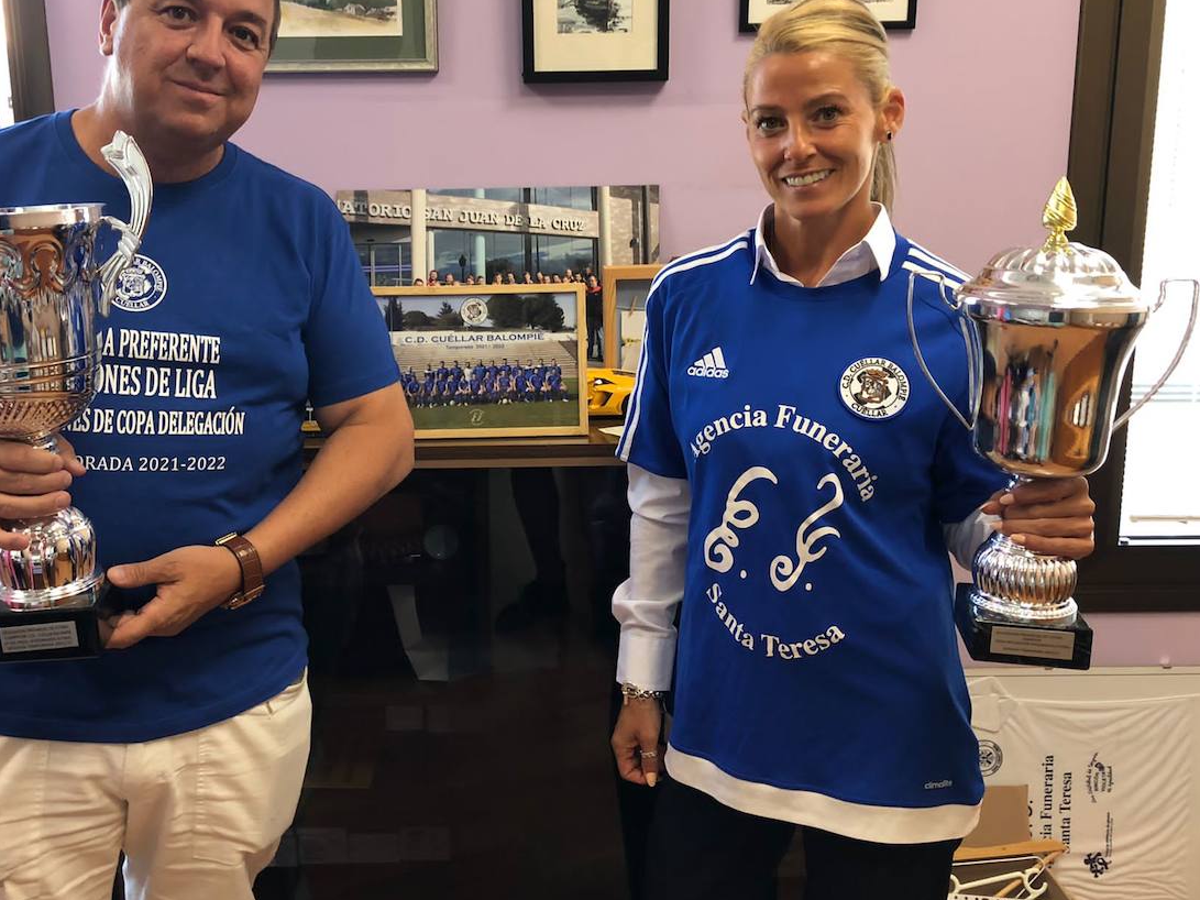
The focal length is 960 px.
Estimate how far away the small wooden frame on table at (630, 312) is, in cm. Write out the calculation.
Endpoints: (633, 264), (607, 367)
Physical span ≈ 18.6 cm
Apparent span = √((633 − 607)² + (367 − 264)²) = 106 px
Distance = focal length × physical span ÷ apparent span = 960 × 18.6 ÷ 106 = 168.5 cm
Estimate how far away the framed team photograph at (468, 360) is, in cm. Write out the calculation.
Endpoints: (395, 358), (587, 358)
Physical span ≈ 29.9 cm
Apparent span = 587 − 395 = 192 px
Distance = focal length × physical span ÷ apparent span = 960 × 29.9 ÷ 192 = 149.5 cm
